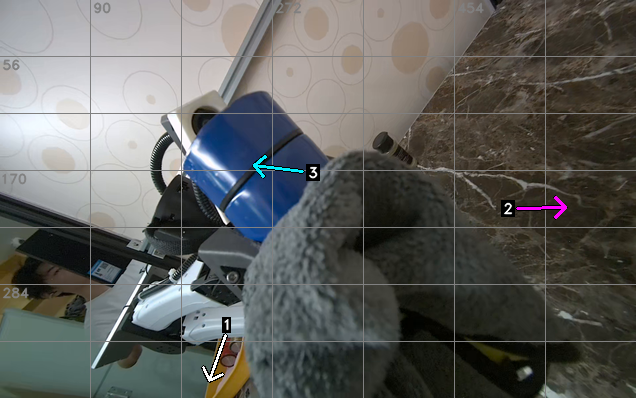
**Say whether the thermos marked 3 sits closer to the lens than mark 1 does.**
yes

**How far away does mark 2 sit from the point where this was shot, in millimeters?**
271

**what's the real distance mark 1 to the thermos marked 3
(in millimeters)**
942

